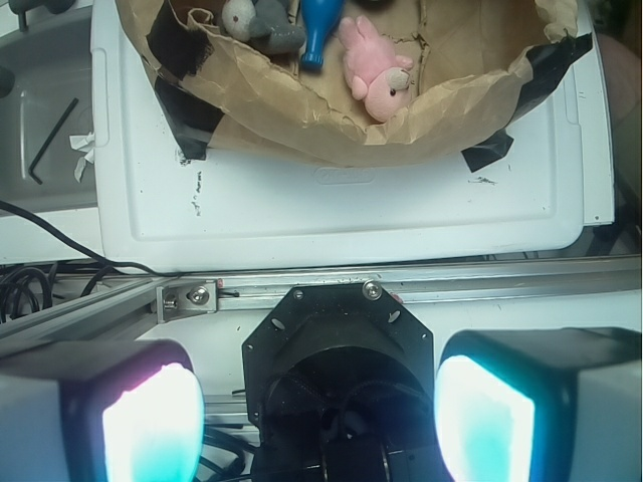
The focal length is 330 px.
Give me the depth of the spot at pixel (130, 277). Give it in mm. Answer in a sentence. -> Relative to the camera, the spot at pixel (130, 277) sits at a depth of 302 mm.
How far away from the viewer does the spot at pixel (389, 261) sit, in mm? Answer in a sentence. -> The scene depth at the spot at pixel (389, 261) is 293 mm.
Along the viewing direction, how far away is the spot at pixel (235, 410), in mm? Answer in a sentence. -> Relative to the camera, the spot at pixel (235, 410) sits at a depth of 298 mm.
